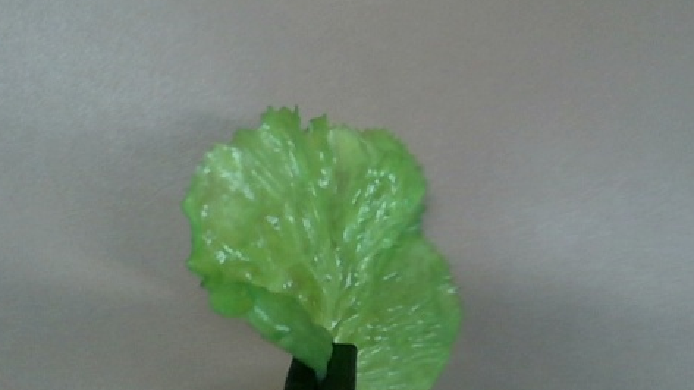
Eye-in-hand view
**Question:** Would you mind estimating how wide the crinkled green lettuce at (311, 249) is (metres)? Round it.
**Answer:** 0.07 metres

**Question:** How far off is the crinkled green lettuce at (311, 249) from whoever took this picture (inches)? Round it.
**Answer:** 6 inches

